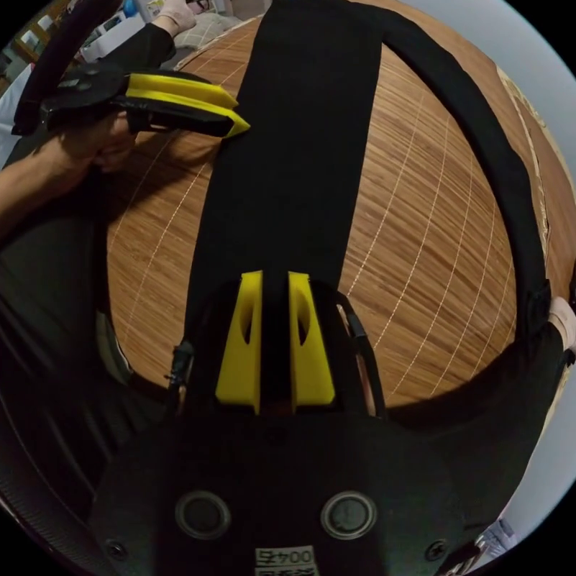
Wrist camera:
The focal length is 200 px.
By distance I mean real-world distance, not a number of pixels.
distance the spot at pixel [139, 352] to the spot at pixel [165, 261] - 12.8 cm.
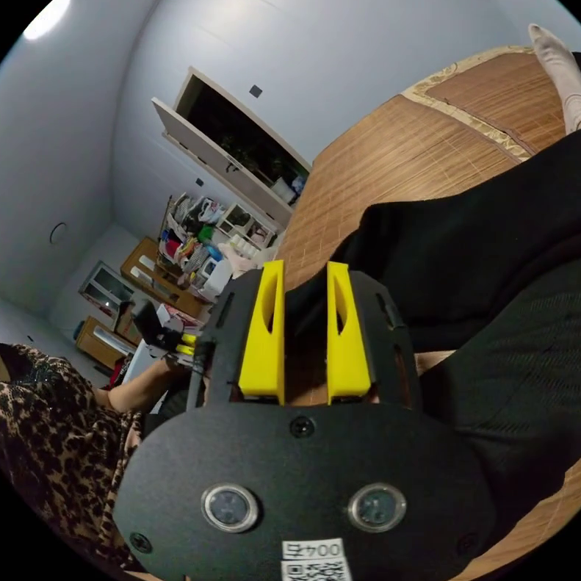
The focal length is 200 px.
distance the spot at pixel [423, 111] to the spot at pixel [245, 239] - 283.2 cm.
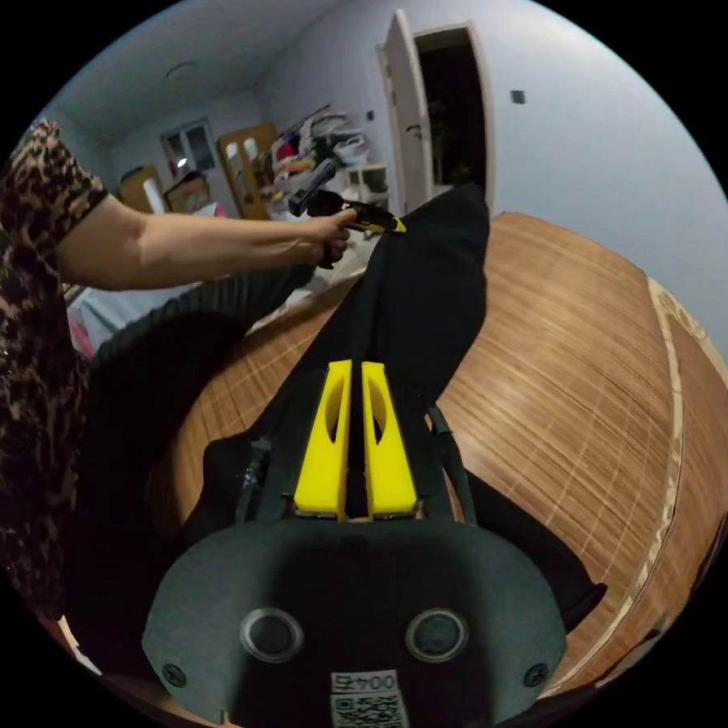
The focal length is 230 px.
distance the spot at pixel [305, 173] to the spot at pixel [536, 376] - 299.0 cm.
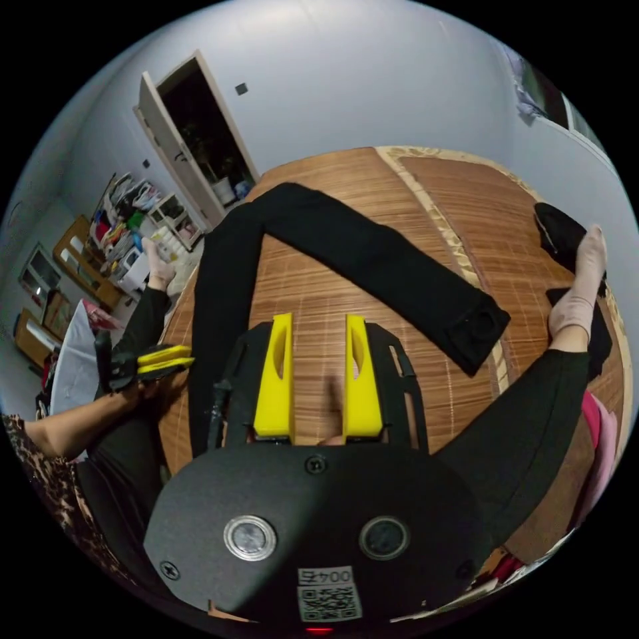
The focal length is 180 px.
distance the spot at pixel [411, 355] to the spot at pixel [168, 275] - 108.8 cm.
